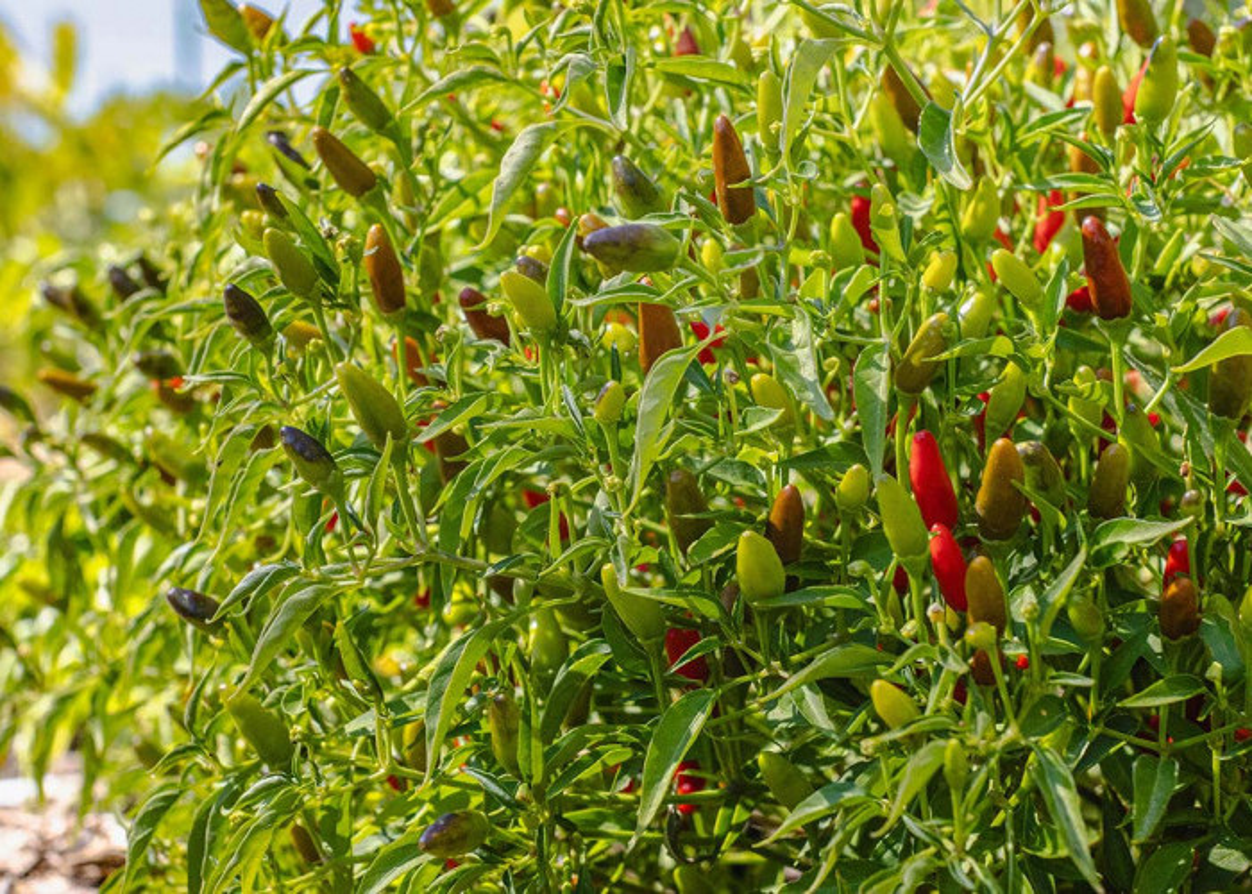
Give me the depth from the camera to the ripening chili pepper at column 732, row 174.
57 cm.

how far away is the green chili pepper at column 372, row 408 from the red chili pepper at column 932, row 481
15 cm.

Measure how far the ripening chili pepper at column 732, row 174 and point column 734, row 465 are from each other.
8 cm.

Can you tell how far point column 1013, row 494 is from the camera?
55 cm.

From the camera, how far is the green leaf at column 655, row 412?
51 cm.

